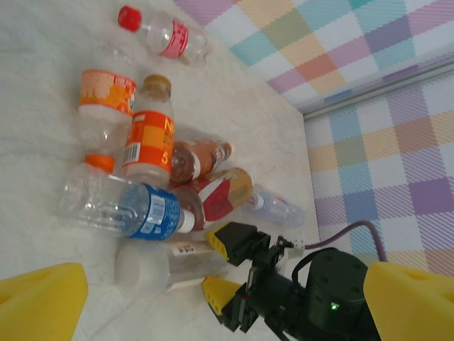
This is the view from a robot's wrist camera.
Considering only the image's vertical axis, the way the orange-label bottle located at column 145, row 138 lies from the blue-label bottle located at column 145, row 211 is up.
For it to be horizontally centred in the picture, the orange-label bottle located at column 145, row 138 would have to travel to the right.
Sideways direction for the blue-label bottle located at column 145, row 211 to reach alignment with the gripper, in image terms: right.
